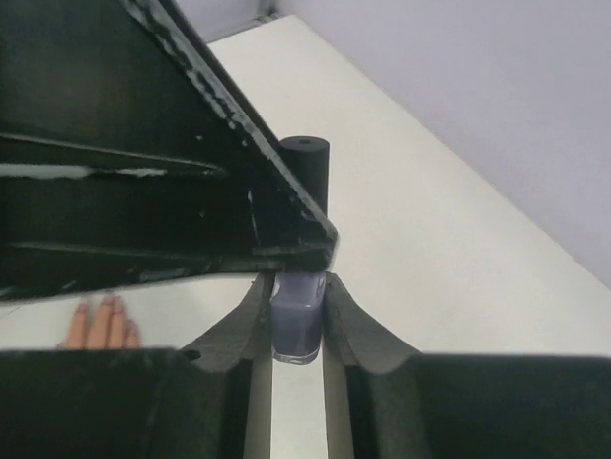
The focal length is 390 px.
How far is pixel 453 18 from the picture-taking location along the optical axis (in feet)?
1.884

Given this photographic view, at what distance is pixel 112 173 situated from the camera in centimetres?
7.0

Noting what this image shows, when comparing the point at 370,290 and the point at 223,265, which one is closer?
the point at 223,265

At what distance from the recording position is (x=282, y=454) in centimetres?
39.5

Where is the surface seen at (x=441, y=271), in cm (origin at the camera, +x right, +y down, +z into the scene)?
(19.8, 6.2, 55.9)

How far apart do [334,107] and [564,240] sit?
445mm

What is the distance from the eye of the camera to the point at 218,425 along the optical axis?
3.9 cm

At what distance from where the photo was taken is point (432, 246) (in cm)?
57.7

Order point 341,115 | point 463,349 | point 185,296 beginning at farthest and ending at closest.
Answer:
point 341,115 > point 463,349 > point 185,296

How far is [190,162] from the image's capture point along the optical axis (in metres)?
0.074

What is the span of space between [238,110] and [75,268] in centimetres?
4.2

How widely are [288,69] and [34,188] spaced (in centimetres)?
68.8

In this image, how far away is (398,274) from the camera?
1.766 feet

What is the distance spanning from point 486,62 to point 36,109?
2.110ft

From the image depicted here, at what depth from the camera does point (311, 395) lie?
1.413 ft

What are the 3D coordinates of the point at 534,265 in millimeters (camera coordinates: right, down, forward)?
(364, 57, 609)

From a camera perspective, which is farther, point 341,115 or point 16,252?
point 341,115

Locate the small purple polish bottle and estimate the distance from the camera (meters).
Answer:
[299,319], 0.114 meters
